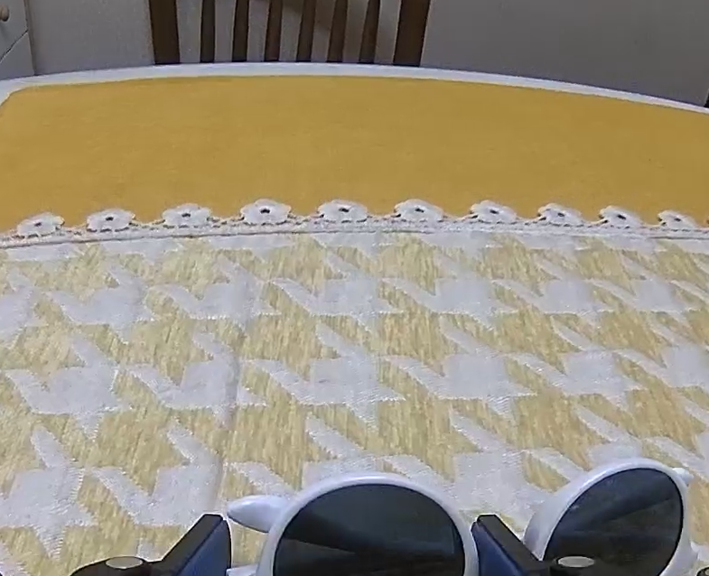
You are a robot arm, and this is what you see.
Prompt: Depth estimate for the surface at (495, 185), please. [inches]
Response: Measured from the camera, the surface at (495, 185) is 13.5 in away.

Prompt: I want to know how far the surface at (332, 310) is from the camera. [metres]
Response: The z-distance from the camera to the surface at (332, 310) is 0.255 m.

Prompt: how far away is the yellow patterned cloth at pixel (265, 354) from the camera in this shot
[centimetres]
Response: The z-distance from the camera to the yellow patterned cloth at pixel (265, 354) is 23.4 cm.

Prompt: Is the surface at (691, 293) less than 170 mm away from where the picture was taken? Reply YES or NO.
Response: NO

